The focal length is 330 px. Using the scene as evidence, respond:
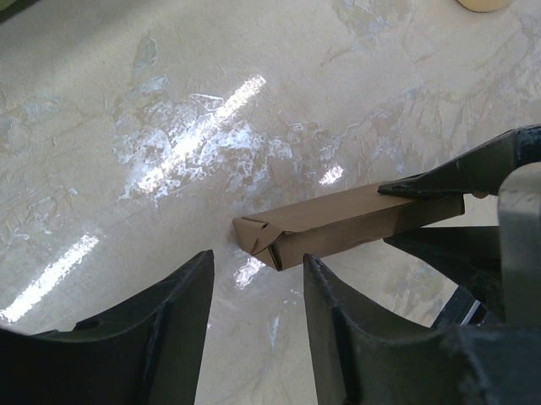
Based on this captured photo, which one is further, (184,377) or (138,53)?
(138,53)

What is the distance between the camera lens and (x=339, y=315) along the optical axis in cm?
8.0

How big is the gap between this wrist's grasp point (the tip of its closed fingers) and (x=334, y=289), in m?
0.056

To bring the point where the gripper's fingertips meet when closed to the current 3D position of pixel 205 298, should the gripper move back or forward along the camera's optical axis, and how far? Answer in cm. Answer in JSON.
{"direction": "back", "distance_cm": 1.9}

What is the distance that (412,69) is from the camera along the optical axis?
30.0 cm

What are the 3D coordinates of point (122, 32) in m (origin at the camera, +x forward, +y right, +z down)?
(0.227, -0.107, -0.121)

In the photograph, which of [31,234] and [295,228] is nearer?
[295,228]

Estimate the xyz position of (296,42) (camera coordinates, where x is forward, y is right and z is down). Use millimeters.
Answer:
(266, 17, -132)

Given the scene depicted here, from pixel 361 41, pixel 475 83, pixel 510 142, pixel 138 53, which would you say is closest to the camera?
pixel 510 142

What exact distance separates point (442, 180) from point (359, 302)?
0.087 meters

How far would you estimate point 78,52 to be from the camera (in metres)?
0.219

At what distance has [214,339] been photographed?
0.793 feet

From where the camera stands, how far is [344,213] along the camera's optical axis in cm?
18.5

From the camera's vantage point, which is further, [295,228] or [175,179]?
[175,179]

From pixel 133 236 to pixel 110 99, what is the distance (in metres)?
0.096

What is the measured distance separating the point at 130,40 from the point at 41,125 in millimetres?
83

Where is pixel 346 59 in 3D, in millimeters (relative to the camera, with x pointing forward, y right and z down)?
(279, 60, -124)

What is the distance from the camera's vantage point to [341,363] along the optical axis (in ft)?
0.225

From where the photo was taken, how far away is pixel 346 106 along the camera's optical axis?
278mm

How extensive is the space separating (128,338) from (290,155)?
215 millimetres

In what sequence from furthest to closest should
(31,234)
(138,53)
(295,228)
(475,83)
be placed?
1. (475,83)
2. (138,53)
3. (31,234)
4. (295,228)

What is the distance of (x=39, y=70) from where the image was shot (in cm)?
21.2

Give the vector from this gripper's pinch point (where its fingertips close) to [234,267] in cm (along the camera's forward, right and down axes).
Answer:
(9.9, -2.3, 2.2)

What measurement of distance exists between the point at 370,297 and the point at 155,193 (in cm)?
19.4

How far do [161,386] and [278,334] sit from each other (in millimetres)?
190

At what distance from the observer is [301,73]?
0.875ft

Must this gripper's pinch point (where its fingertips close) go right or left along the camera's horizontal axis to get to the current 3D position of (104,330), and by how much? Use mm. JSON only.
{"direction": "left", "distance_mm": 26}
